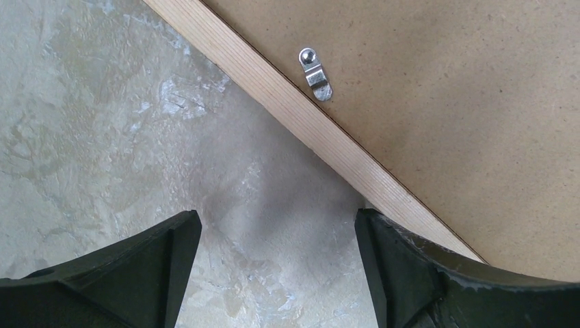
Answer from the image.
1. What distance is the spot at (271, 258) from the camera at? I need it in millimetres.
Approx. 166mm.
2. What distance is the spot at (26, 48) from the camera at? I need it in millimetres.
Approx. 142mm.
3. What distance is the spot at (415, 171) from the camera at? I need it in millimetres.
Approx. 135mm.
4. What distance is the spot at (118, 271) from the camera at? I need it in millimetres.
Approx. 80mm.
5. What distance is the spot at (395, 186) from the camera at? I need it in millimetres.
Approx. 128mm.
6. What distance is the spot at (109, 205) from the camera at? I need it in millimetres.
Approx. 164mm.
